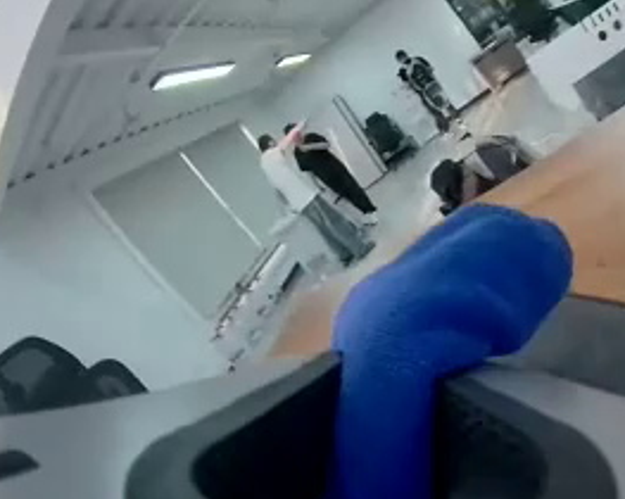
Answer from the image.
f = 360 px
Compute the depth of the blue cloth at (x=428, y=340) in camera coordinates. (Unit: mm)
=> Looks like 95 mm.
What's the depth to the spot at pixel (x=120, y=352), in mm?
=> It's roughly 3373 mm from the lens.
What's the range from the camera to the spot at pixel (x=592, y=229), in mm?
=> 378 mm, roughly.
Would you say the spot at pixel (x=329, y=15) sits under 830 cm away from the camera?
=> Yes.
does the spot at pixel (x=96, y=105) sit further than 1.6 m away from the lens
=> Yes.
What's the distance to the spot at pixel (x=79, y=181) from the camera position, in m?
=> 3.69 m.
